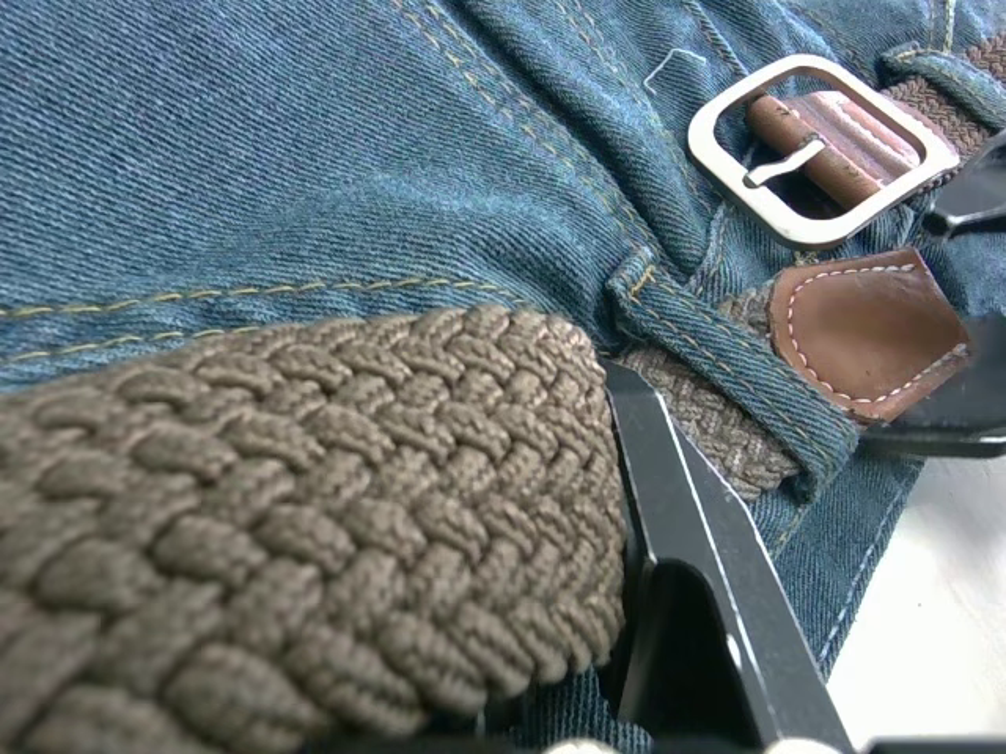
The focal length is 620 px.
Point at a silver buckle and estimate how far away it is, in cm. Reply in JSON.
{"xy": [797, 231], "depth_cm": 11.7}
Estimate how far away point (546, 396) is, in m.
0.06
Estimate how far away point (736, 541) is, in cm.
6.1
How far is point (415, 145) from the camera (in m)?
0.10
